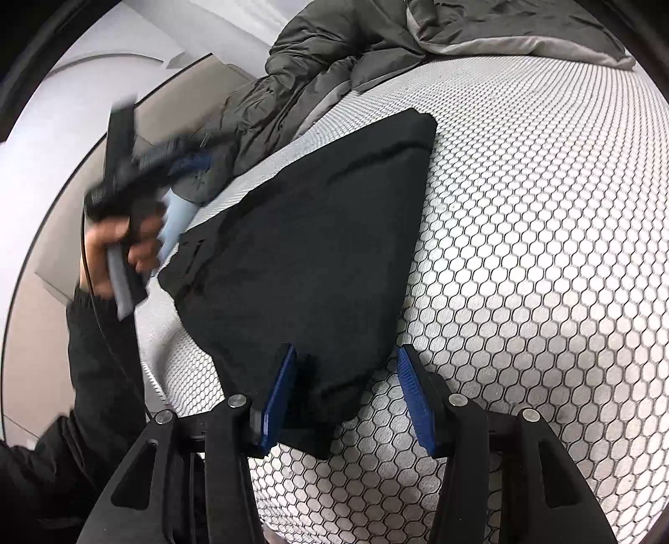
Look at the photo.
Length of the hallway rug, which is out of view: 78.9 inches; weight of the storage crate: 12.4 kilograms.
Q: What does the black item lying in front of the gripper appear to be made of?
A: It appears to be made of fabric.
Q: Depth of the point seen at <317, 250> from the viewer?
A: About 8.2 inches.
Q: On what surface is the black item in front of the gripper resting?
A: It is resting on a bed with a light, honeycomb-patterned cover.
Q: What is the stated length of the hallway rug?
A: 78.9 inches
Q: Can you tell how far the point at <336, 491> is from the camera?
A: About 4.5 inches.
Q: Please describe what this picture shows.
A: A wide-angle view shows a black piece of cloth lying on a bed with a honeycomb-patterned cover, with dark gripper jaws with blue pads in the foreground, a crumpled dark quilt behind, and a hand holding a black device at the left.
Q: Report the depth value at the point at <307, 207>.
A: About 9.8 inches.
